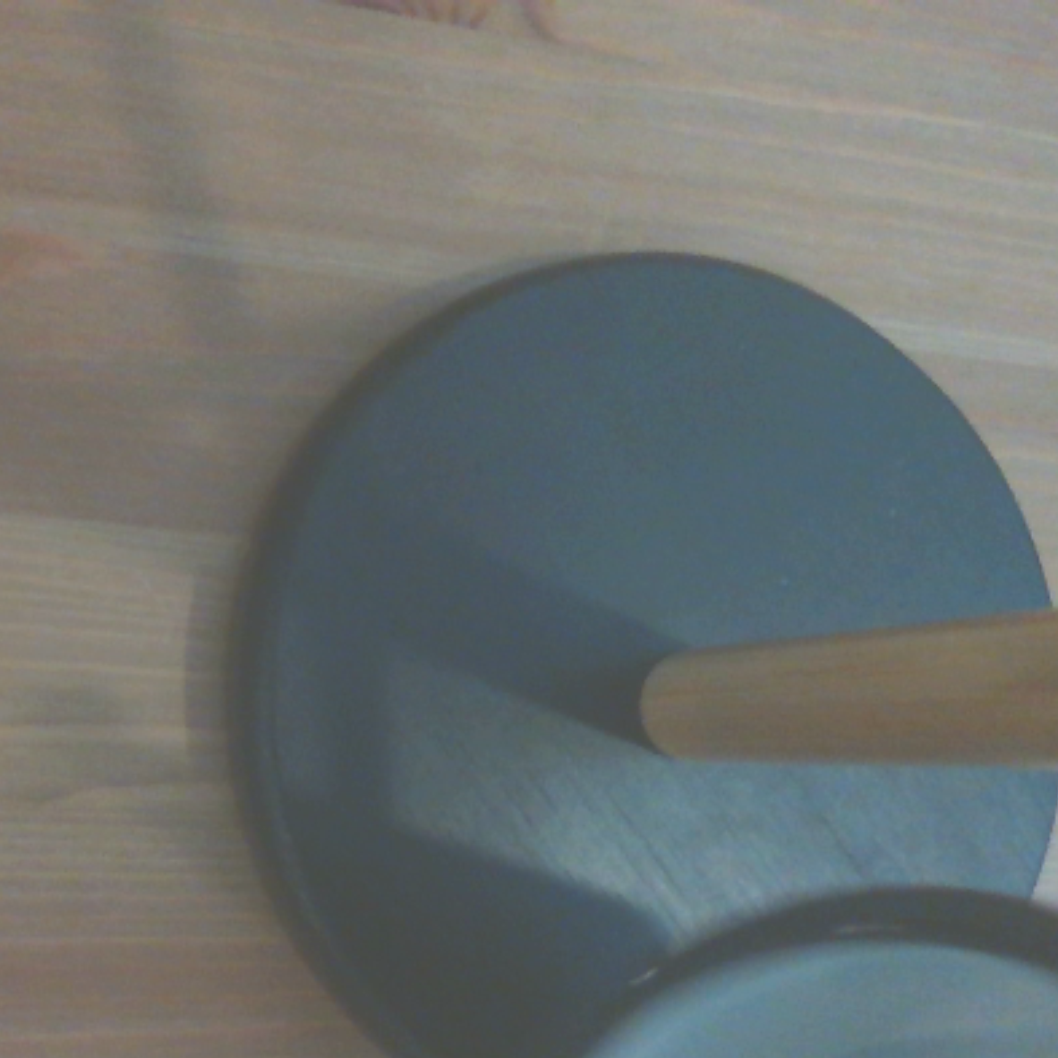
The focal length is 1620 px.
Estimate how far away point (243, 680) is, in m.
0.262
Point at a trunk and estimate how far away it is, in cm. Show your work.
Pixel: (911, 686)
Edge pixels: (907, 629), (907, 763)
Size in the image = 763 - 629 = 134 px
Actual size ~ 1.6 cm
Distance from the camera = focal length * actual size / size in the image = 1620 * 1.6 / 134 = 19.3 cm
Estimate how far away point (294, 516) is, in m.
0.260
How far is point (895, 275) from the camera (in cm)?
31.2
